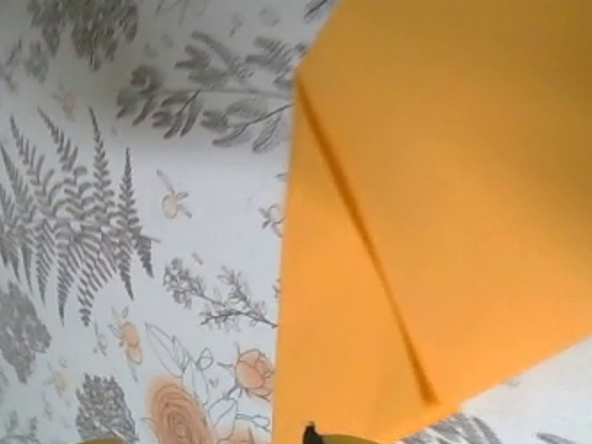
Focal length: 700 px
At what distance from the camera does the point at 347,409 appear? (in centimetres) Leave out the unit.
19.0

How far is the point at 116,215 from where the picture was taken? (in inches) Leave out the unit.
10.7

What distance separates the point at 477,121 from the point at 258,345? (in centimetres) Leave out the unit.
11.1

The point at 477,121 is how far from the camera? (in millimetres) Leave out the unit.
152

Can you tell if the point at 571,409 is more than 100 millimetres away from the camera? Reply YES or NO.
YES

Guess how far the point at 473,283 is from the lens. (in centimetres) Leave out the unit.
15.4

